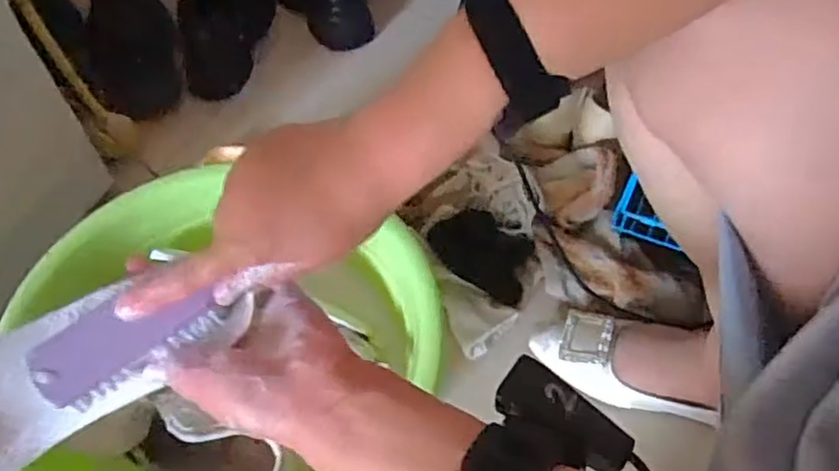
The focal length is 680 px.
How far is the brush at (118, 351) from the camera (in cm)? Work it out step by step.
Opposite edges: (38, 390), (207, 290)
Physical span across the view ≈ 10.8 cm
Span in the image = √((207 − 38)² + (390 − 290)²) = 196 px
Depth = focal length × physical span ÷ span in the image = 680 × 10.8 ÷ 196 = 37.5 cm
